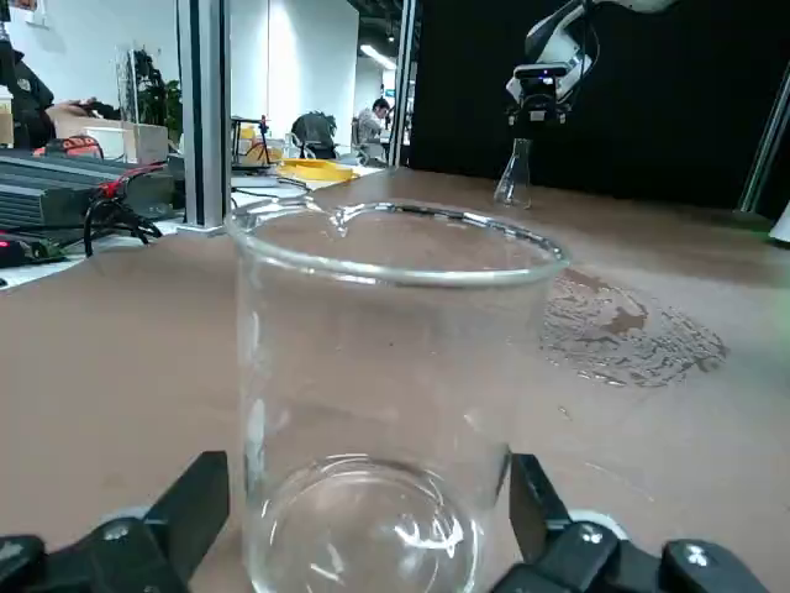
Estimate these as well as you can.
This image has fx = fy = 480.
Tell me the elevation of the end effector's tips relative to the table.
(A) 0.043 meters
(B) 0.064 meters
(A)
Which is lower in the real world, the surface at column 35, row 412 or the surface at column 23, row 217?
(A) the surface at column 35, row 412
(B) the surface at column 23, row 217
(A)
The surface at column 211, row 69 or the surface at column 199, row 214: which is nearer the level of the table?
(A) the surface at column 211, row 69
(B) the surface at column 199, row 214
(B)
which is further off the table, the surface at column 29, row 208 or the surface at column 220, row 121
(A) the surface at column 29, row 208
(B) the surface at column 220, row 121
(B)
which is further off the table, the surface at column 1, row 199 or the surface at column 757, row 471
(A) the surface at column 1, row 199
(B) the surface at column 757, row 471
(A)
